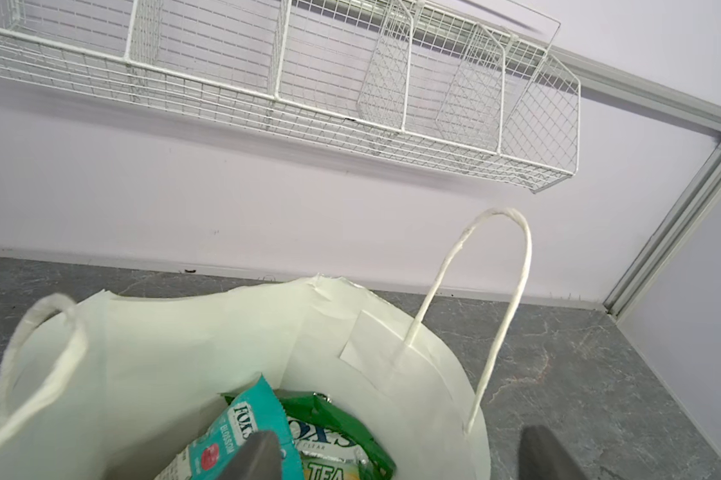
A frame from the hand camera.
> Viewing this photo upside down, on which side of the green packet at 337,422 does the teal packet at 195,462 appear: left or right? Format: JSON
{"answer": "right"}
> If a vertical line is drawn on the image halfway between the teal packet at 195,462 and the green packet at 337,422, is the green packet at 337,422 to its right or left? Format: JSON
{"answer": "right"}
